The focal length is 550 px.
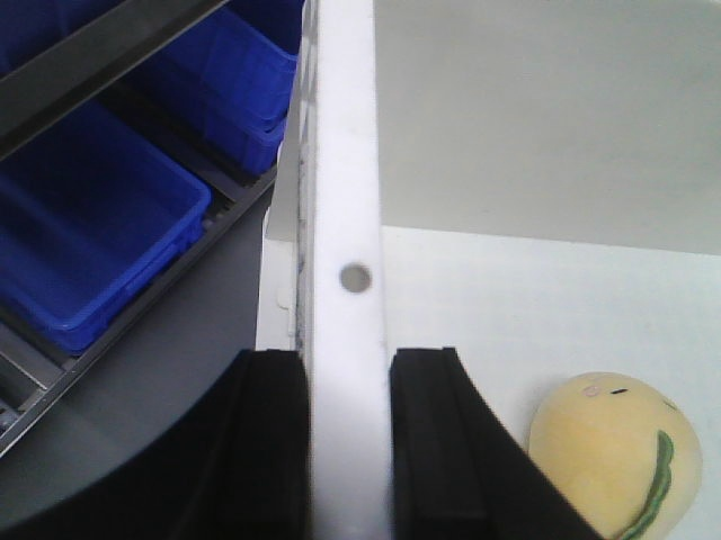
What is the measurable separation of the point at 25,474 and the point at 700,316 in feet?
3.524

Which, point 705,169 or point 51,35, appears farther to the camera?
point 51,35

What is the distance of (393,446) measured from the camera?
0.087 metres

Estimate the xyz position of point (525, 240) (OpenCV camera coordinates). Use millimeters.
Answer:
(119, -3, 372)

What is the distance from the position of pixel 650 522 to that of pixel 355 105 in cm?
23.3

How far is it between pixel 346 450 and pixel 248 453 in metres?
0.016

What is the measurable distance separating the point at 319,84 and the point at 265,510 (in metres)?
0.084

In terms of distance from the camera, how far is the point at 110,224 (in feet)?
3.688

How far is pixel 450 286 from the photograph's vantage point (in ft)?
1.186

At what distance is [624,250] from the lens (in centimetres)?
39.2

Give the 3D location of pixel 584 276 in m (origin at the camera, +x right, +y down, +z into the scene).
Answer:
(0.161, 0.021, 0.380)

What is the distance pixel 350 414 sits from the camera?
89mm

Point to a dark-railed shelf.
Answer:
(90,55)

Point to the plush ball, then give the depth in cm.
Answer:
(614, 457), 24.8 cm

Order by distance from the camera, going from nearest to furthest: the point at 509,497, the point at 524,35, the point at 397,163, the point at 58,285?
the point at 509,497
the point at 524,35
the point at 397,163
the point at 58,285

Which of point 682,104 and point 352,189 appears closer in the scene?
point 352,189

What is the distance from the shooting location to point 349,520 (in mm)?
83

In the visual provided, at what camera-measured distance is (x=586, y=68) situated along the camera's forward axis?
23.7cm

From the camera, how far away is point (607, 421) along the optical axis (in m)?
0.257
